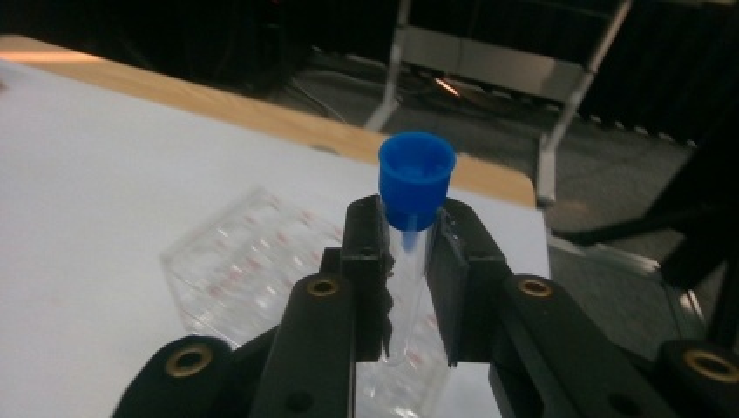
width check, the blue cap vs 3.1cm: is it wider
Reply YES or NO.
NO
